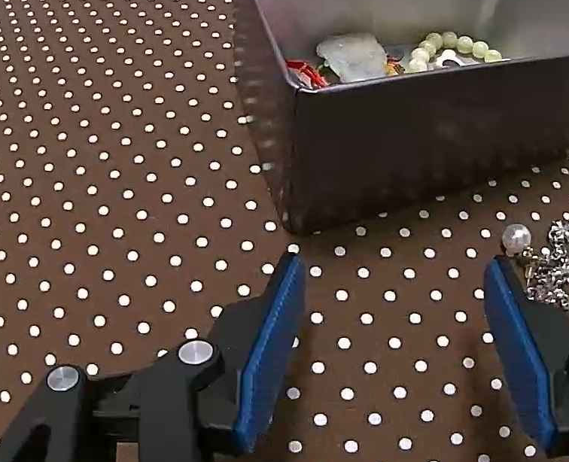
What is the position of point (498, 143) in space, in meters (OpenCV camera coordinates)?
(0.079, -0.032, 0.156)

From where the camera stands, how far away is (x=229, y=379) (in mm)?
83

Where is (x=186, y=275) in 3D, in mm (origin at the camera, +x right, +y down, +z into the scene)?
(-34, 16, 157)

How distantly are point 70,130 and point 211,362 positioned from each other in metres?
0.15

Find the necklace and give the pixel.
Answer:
[558, 267]

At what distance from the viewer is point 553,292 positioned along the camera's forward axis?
0.499 feet

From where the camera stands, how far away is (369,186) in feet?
0.50

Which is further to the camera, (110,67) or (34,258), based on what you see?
(110,67)

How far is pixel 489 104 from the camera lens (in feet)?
0.43

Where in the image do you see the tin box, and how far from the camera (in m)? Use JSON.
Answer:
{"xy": [445, 132], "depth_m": 0.139}

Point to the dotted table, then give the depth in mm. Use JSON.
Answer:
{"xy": [92, 192], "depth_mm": 174}

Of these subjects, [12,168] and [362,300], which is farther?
[12,168]

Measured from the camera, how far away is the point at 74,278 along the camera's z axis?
0.507 feet

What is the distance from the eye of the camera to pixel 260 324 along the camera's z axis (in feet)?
0.32

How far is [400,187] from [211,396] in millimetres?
108

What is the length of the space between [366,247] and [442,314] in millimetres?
36

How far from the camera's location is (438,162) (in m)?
0.15

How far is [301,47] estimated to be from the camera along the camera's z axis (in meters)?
0.21

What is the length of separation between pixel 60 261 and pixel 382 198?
12.2 centimetres

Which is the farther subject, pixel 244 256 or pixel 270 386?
pixel 244 256
